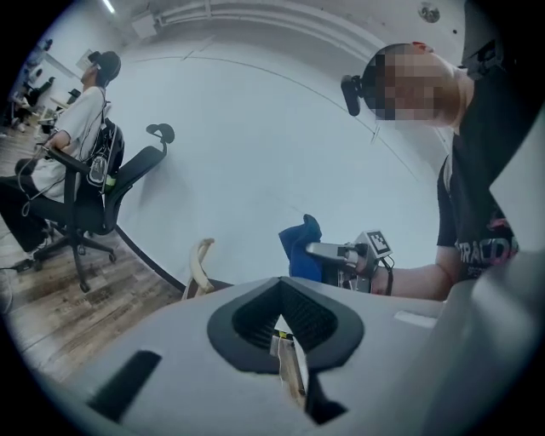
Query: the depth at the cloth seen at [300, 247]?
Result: 0.234 metres.
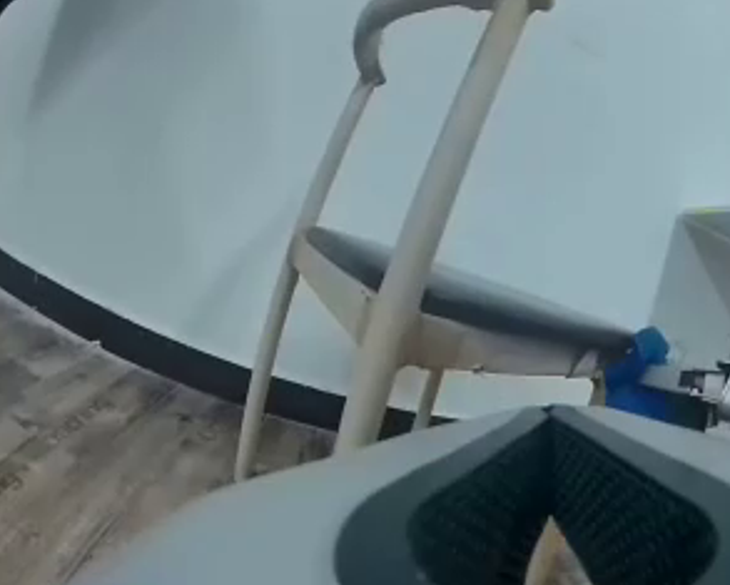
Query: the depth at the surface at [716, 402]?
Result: 0.269 metres.
